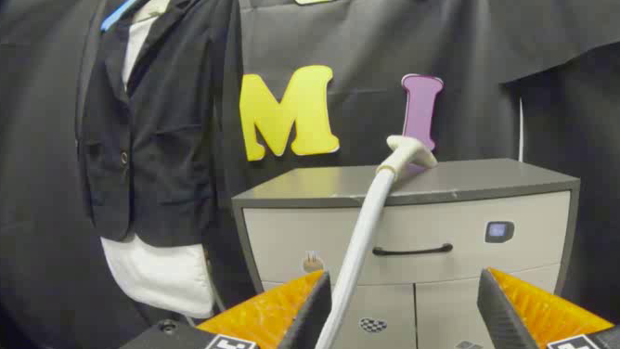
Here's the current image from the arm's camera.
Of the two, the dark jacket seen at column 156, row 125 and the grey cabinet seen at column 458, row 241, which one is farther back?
the dark jacket
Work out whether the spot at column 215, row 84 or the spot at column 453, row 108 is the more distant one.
the spot at column 453, row 108
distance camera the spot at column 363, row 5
84.8 cm
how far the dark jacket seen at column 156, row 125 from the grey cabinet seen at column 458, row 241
57.1 cm
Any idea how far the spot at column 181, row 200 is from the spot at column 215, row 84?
25.0 cm
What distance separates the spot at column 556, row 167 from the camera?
60.1 cm
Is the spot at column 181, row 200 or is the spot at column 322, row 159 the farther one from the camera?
the spot at column 322, row 159
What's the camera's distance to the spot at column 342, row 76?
89.5 cm
